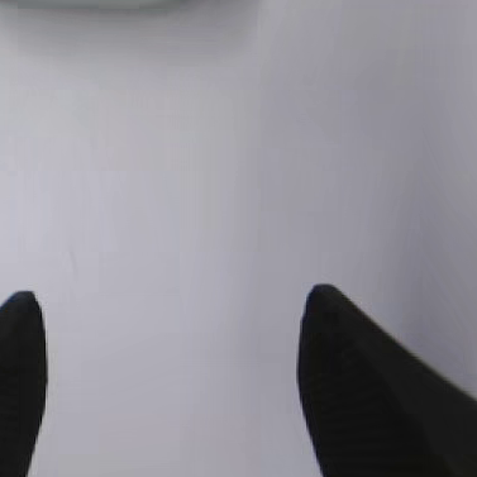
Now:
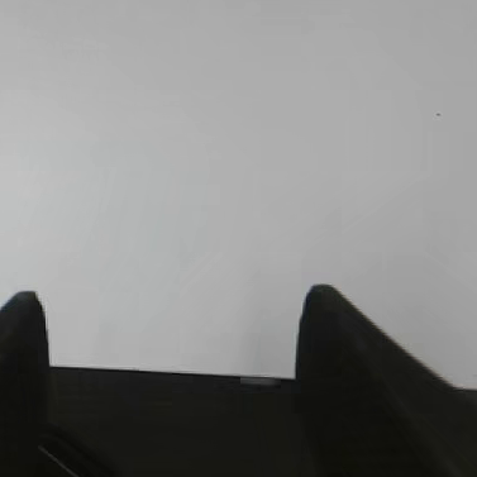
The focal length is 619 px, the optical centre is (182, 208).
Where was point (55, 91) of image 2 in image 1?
hidden
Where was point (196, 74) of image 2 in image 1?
[186, 319]
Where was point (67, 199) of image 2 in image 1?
[62, 456]
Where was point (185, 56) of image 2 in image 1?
[174, 300]
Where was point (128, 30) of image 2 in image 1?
[110, 273]
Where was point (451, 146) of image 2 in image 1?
hidden
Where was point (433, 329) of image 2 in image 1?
out of view
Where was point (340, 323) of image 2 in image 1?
on the gripper
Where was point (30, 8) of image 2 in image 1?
out of view
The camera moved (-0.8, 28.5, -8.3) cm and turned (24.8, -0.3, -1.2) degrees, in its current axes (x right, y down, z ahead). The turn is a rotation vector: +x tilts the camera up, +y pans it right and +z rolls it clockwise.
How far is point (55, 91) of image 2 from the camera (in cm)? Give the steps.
Same point in image 1: hidden, so can't triangulate
Estimated depth ~ 36.9 cm
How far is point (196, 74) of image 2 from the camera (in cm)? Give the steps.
Same point in image 1: (186, 319)
Lens distortion: small
Corrected for the turn = (186, 319) rotated by (-24.8, 0.3, 1.2) degrees = (184, 641)
Parallax in y = 641 - 74 = 567 px
Pixels from centre = 641 - 208 = 433 px
Depth = (focal length * move down - pixels from centre * move ahead) / parallax = (619 * 28.5 - 433 * (-8.3)) / 567 = (17641.5 - (-3593.9)) / 567 = 21235.4 / 567 = 37.5 cm
